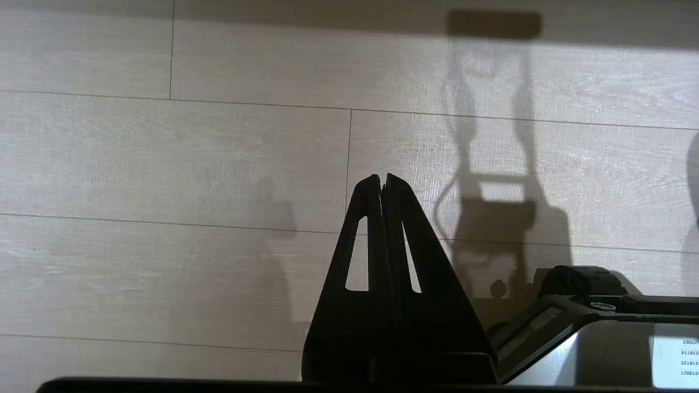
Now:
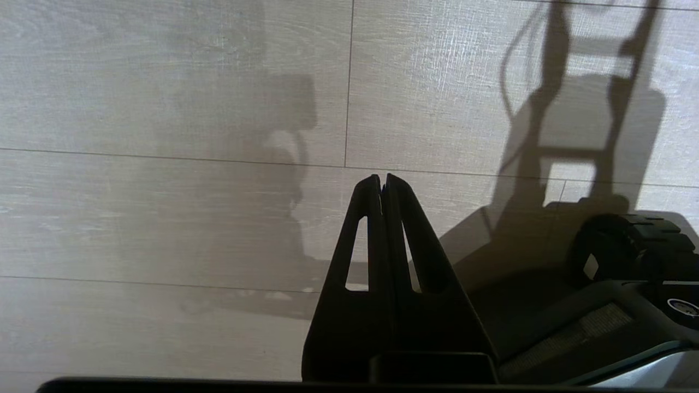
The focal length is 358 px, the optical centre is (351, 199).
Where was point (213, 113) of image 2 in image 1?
[246, 191]
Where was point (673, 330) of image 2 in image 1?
[588, 310]
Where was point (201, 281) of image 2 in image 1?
[214, 340]
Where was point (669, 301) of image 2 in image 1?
[592, 303]
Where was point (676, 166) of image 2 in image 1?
[602, 231]
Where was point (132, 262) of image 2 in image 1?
[155, 320]
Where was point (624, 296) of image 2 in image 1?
[558, 301]
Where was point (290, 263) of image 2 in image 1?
[296, 320]
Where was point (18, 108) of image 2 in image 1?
[101, 187]
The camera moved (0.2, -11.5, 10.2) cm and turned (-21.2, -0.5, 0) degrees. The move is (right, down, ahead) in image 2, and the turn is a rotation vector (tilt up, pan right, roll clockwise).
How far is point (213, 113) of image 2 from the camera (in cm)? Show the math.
In image 1: (246, 191)
Lens distortion: small
Corrected for the turn = (246, 191) rotated by (21.2, 0.5, 0) degrees = (241, 51)
Parallax in y = 51 - 113 = -62 px
Pixels from centre = 51 - 199 = -148 px
Depth = (focal length * move down - pixels from centre * move ahead) / parallax = (358 * (-11.5) - (-148) * 10.2) / (-62) = (-4117 - (-1509.6)) / (-62) = -2607.4 / (-62) = 42.1 cm
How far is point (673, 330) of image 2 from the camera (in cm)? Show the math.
In image 1: (588, 310)
Lens distortion: small
Corrected for the turn = (588, 310) rotated by (21.2, 0.5, 0) degrees = (582, 174)
Parallax in y = 174 - 330 = -156 px
Pixels from centre = 174 - 199 = -25 px
Depth = (focal length * move down - pixels from centre * move ahead) / parallax = (358 * (-11.5) - (-25) * 10.2) / (-156) = (-4117 - (-255)) / (-156) = -3862 / (-156) = 24.8 cm
